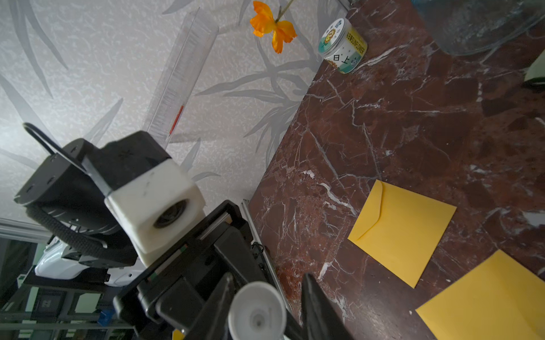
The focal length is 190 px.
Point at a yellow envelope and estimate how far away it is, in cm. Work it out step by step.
Location: (404, 220)
Endpoints: (380, 263), (416, 193)
Span in the image = √((416 − 380)² + (263 − 193)²) = 79 px
Real span ≈ 10.9 cm
Distance from the camera = focal length × real span ÷ span in the image = 190 × 10.9 ÷ 79 = 26.2 cm
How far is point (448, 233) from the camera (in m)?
0.236
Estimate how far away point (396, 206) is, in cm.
29.3
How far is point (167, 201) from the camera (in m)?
0.082
